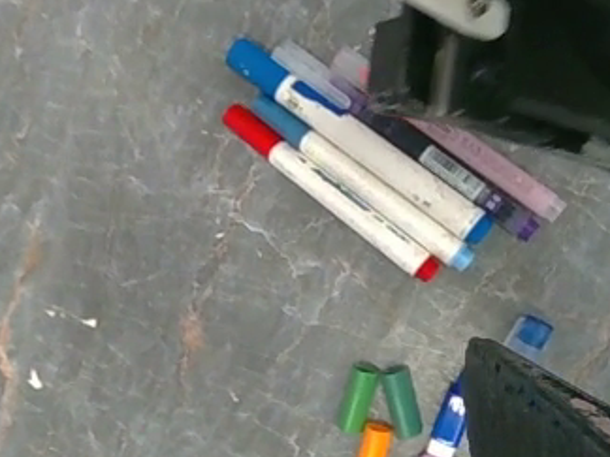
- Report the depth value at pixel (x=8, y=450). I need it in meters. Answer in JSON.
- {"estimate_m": 0.429}
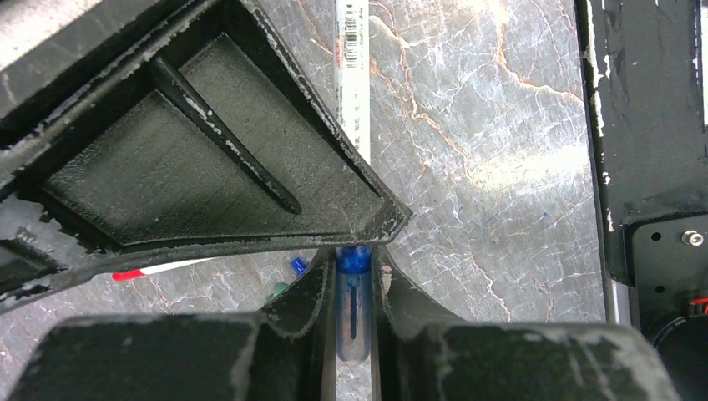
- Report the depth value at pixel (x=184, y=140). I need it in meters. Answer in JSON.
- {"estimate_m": 0.083}
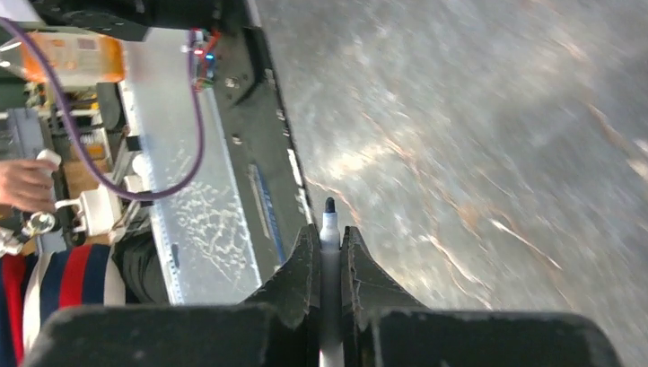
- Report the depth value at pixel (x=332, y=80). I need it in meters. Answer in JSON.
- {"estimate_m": 0.257}
